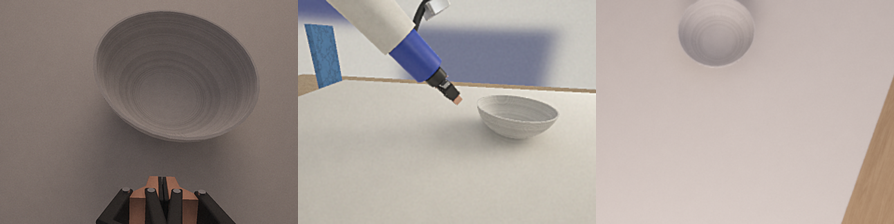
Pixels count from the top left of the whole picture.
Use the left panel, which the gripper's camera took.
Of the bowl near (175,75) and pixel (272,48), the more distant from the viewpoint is pixel (272,48).
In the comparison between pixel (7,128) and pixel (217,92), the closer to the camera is pixel (7,128).
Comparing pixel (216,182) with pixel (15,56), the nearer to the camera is pixel (216,182).
